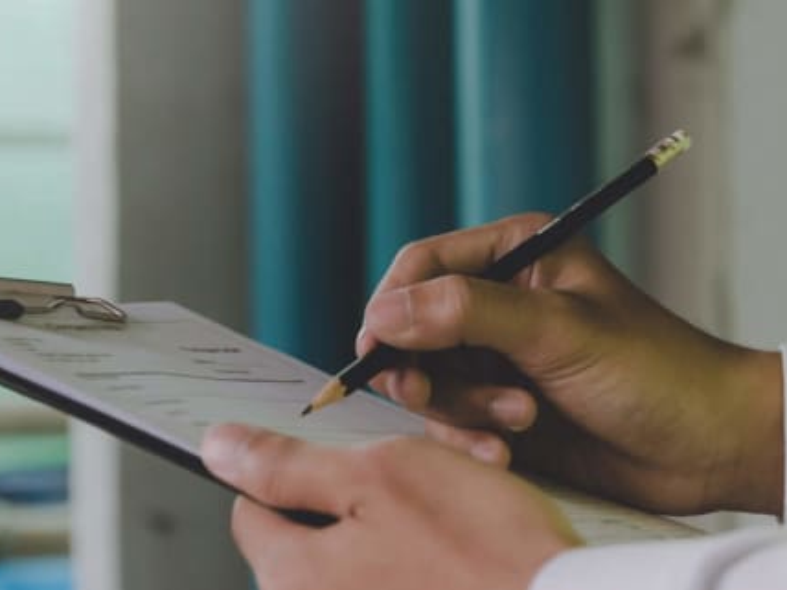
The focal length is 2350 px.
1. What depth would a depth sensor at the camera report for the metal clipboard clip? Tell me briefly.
That's 763 mm.
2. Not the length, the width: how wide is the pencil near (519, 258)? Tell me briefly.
Close to 7 mm.
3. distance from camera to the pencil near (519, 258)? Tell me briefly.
I'd estimate 823 mm.
